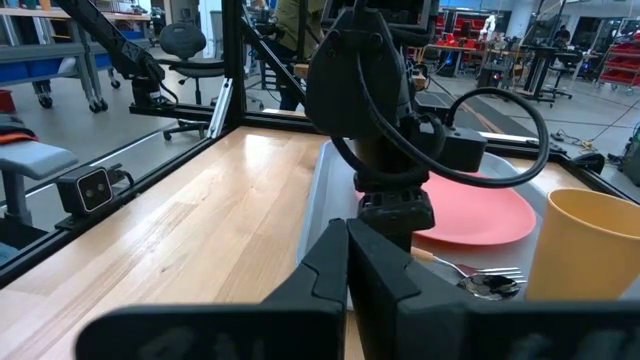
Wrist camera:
[request] Which of the tines at (497, 272) and the point at (537, 183) is the camera farther from?
[reply] The point at (537, 183)
[request] Camera distance of the point at (597, 26)?
[reply] 4.48 metres
[request] Depth reading at the point at (509, 35)?
[reply] 4.67 metres
[request] Judging from the image, how far is the tines at (497, 272) from the point at (106, 114)?
[reply] 4.10 metres
[request] Please report the distance between the lens and the point at (51, 249).
[reply] 0.34 metres
[request] between the point at (106, 114) and the point at (603, 65) which is further from camera
[reply] The point at (603, 65)
